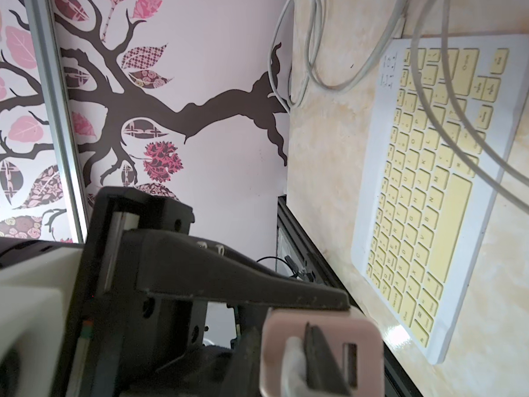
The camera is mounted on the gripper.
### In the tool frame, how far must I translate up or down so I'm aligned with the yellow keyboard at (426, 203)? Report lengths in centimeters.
It's 4.7cm down in the gripper's frame.

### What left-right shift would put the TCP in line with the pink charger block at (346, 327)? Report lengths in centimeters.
Best guess: 2.3cm right.

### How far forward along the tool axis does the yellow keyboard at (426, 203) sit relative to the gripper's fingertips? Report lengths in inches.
6.2in.

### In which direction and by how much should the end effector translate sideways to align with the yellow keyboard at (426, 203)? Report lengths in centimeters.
It's 12.6cm right.

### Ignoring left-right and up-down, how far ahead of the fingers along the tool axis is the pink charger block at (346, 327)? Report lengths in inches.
Looks like 0.3in.

